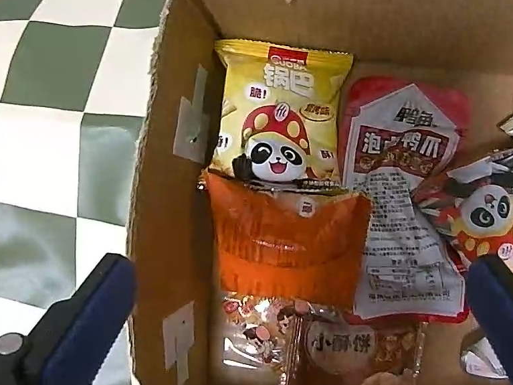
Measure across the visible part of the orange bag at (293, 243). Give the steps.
Actual size: about 8.3 cm
Endpoints: (213, 231), (363, 254)
Size in pixels = sqrt((363 - 213)^2 + (254 - 231)^2) = 152 px
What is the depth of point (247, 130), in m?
0.221
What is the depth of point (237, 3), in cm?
20.1
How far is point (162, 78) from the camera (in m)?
0.176
